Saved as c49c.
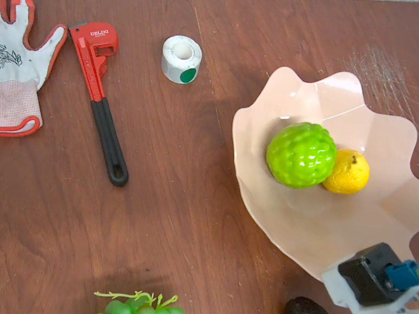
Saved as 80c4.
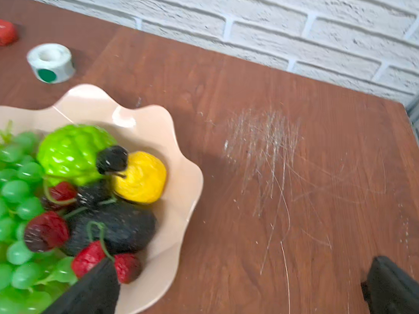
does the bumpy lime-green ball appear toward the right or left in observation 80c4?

Left.

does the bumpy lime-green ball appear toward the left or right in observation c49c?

Right.

